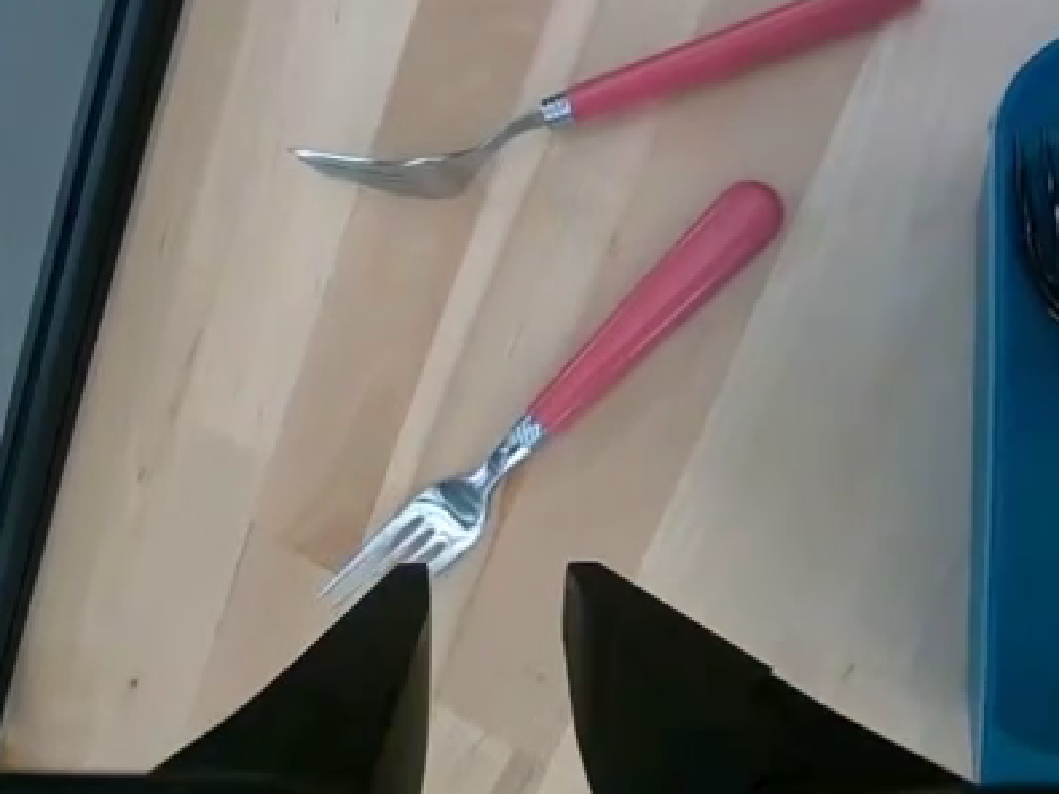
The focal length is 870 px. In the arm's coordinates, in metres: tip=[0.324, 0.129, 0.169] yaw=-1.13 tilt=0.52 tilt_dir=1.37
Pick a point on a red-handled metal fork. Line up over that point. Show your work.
Red-handled metal fork: pixel (580, 382)
Spot straight below the gripper: (688, 483)
Error right in the picture ≈ -0.032 m
Error up in the picture ≈ 0.032 m
Picture right, in the arm's axes = (cos(yaw), sin(yaw)) = (cos(-1.13), sin(-1.13)) = (0.427, -0.904)
Picture up, in the arm's axes = (-sin(yaw), cos(yaw)) = (0.904, 0.427)
Move = error right × picture right + error up × picture up = -0.032 × (0.427, -0.904) + 0.032 × (0.904, 0.427) = (0.015, 0.043) m
Target = tip + move = (0.324, 0.129) + (0.015, 0.043) = (0.339, 0.172) m
Length of the move = √(0.015² + 0.043²) = 0.046 m
Lined up before moving (within 0.02 m)? 0.046 ≥ 0.02, so no
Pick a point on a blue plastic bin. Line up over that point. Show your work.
Blue plastic bin: pixel (1049, 492)
Spot straight below the gripper: (688, 483)
Error right in the picture ≈ 0.093 m
Error up in the picture ≈ 0.000 m
Picture right, in the arm's axes = (cos(yaw), sin(yaw)) = (cos(-1.13), sin(-1.13)) = (0.427, -0.904)
Picture up, in the arm's axes = (-sin(yaw), cos(yaw)) = (0.904, 0.427)
Move = error right × picture right + error up × picture up = 0.093 × (0.427, -0.904) + 0.000 × (0.904, 0.427) = (0.040, -0.084) m
Target = tip + move = (0.324, 0.129) + (0.040, -0.084) = (0.364, 0.045) m
Length of the move = √(0.040² + (-0.084)²) = 0.093 m
Lined up before moving (within 0.02 m)? 0.093 ≥ 0.02, so no
